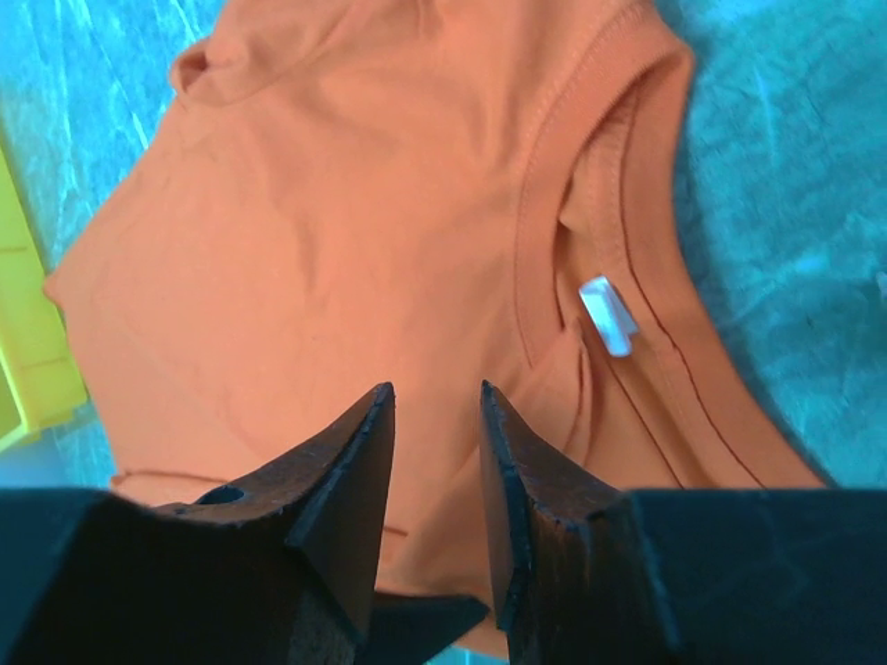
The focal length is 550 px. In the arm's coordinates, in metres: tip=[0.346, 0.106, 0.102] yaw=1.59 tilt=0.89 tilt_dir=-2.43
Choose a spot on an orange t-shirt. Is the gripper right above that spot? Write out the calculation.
Orange t-shirt: at (380, 190)
Where the gripper would land: (569, 340)
Error right in the image ≈ -0.107 m
Error up in the image ≈ 0.058 m
Image right, in the arm's axes = (cos(yaw), sin(yaw)) = (cos(1.59), sin(1.59)) = (-0.019, 1.000)
Image up, in the arm's axes = (-sin(yaw), cos(yaw)) = (-1.000, -0.019)
Move = error right × image right + error up × image up = -0.107 × (-0.019, 1.000) + 0.058 × (-1.000, -0.019) = (-0.056, -0.108) m
Target = tip + move = (0.346, 0.106) + (-0.056, -0.108) = (0.290, -0.002) m
Distance to move = √((-0.056)² + (-0.108)²) = 0.122 m
Lined up (within 0.02 m)? 0.122 ≥ 0.02, so no
